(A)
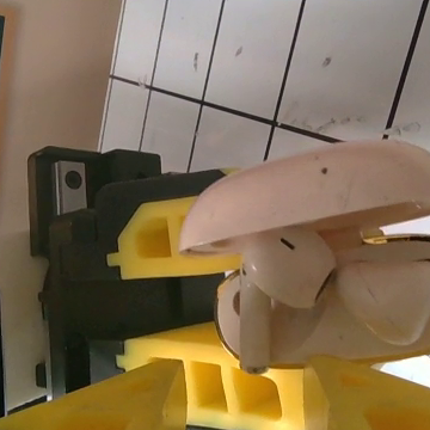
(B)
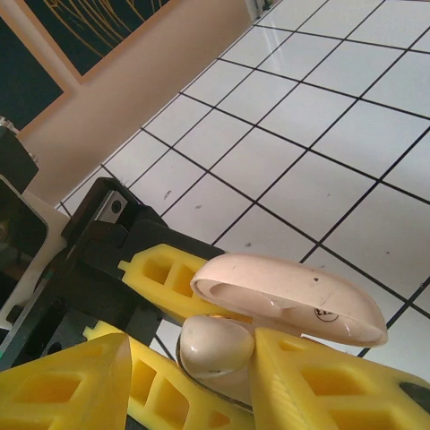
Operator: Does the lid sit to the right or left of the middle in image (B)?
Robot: right
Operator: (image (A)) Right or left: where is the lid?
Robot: right
